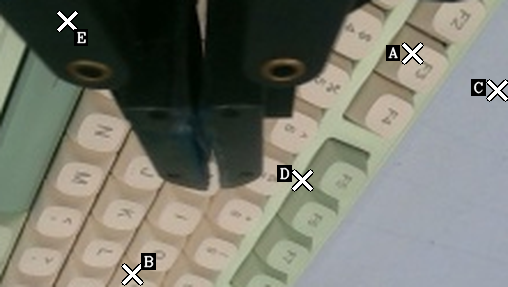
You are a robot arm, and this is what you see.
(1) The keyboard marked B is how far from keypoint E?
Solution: 0.141 metres
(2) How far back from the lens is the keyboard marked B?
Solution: 0.188 metres
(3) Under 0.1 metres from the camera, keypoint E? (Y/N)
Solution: Y
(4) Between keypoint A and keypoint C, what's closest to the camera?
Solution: keypoint A
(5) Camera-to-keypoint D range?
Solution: 0.186 metres
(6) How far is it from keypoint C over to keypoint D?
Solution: 0.110 metres
